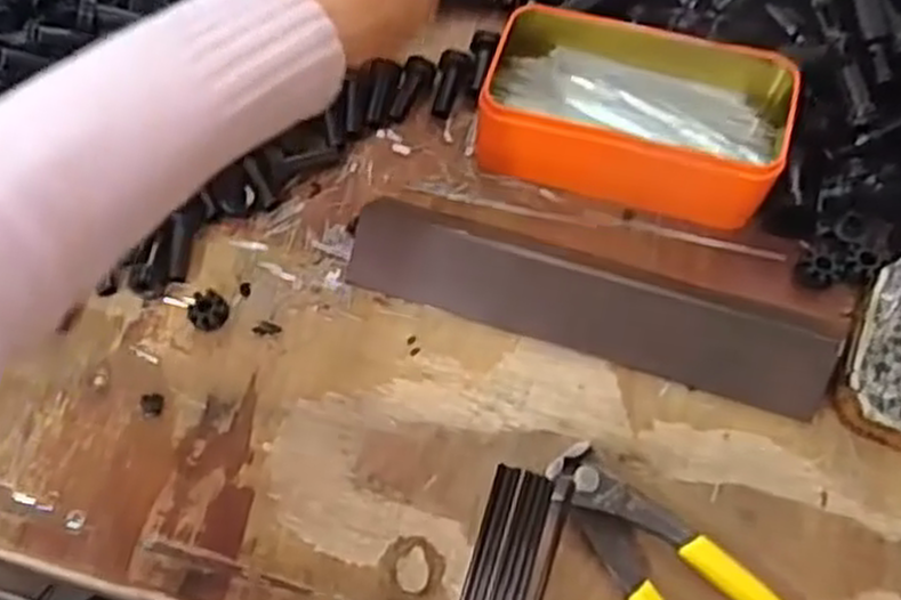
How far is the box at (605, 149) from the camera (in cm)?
45.2
